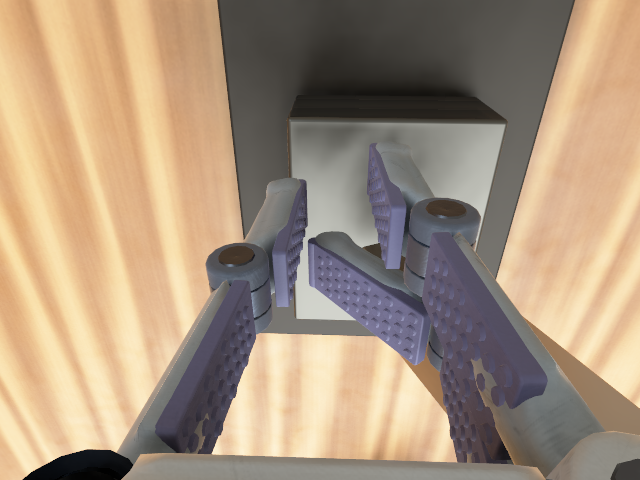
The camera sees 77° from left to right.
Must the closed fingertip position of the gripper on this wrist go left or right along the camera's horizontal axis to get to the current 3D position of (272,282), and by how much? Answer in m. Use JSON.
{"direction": "left", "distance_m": 0.019}

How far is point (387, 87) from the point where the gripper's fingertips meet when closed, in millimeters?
103

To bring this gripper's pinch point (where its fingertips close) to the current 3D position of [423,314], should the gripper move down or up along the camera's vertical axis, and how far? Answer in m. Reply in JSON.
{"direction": "down", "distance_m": 0.023}

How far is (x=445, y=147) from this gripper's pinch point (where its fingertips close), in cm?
6.9

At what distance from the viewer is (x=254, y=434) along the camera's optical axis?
410mm

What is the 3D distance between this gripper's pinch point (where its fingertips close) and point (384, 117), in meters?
0.061

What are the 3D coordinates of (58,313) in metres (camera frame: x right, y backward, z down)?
(-0.215, -0.334, 0.061)

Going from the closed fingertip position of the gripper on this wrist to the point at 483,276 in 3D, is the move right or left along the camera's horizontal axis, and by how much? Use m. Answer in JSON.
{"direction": "right", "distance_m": 0.023}

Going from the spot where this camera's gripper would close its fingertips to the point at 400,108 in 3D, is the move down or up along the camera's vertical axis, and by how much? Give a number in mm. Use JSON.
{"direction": "up", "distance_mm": 53}

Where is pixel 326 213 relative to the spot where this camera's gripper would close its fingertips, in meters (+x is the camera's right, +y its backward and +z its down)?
(-0.002, -0.056, -0.008)

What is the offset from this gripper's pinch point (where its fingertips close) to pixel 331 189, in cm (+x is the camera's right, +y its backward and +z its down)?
(0.0, -5.0, -1.8)

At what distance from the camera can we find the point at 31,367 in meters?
0.370

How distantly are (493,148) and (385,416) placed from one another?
0.301 metres

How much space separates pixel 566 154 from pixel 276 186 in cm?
20.5

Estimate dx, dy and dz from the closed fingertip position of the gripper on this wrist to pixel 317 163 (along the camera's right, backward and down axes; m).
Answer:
(-0.006, -0.044, -0.028)

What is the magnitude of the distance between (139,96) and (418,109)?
166 millimetres

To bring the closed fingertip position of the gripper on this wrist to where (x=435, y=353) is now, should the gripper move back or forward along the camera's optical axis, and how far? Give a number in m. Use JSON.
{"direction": "back", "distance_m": 0.024}

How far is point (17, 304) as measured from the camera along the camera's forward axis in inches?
13.00

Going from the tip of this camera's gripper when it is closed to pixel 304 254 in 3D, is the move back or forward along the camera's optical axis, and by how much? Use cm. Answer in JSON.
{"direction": "forward", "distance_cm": 6.8}

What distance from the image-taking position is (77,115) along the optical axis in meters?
0.248
